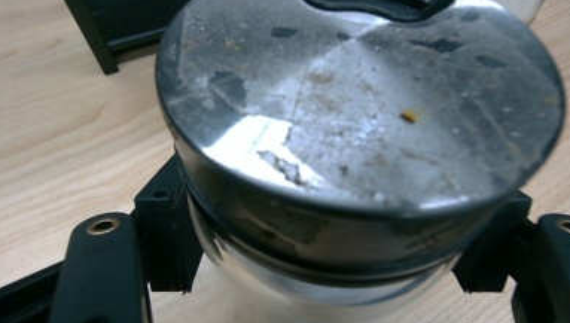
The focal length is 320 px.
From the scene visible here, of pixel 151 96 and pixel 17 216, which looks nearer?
pixel 17 216

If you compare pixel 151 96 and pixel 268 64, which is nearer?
pixel 268 64

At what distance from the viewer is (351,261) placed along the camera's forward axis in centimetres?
5.5

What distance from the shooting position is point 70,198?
0.16 m

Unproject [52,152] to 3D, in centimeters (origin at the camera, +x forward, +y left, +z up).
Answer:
(17.5, 12.6, 0.5)

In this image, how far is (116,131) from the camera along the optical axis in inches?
7.31

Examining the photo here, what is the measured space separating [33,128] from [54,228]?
0.07 metres

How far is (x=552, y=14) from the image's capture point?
28.7 cm

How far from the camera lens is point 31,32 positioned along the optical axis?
0.819 ft

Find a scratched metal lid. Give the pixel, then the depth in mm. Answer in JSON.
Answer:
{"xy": [360, 109], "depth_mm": 53}

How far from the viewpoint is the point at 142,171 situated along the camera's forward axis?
0.554ft

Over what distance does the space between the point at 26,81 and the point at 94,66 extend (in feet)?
0.14

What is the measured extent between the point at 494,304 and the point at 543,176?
86 mm

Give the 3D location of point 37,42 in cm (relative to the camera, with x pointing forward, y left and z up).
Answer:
(24.1, 18.4, 8.9)

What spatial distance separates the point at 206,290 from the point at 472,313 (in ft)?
0.36

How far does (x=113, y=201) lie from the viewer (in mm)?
158

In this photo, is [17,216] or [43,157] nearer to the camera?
[17,216]

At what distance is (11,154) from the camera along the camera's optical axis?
17.4cm
